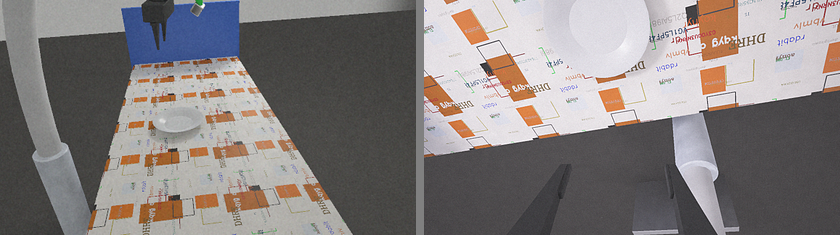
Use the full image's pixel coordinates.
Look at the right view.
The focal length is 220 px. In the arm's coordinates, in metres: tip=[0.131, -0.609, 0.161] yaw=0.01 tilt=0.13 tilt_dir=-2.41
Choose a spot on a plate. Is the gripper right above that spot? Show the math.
Plate: at (597, 33)
Spot straight below the gripper: (644, 29)
Error right in the image ≈ -0.072 m
Error up in the image ≈ -0.012 m
Image right, in the arm's axes = (cos(yaw), sin(yaw)) = (cos(0.01), sin(0.01)) = (1.000, 0.010)
Image up, in the arm's axes = (-sin(yaw), cos(yaw)) = (-0.010, 1.000)
Move = error right · image right + error up · image up = -0.072 · (1.000, 0.010) + (-0.012) · (-0.010, 1.000) = (-0.072, -0.013) m
Goal = tip + move = (0.131, -0.609) + (-0.072, -0.013) = (0.059, -0.622) m
Length of the move = √((-0.072)² + (-0.013)²) = 0.073 m
Lined up (within 0.02 m)? 0.073 ≥ 0.02, so no
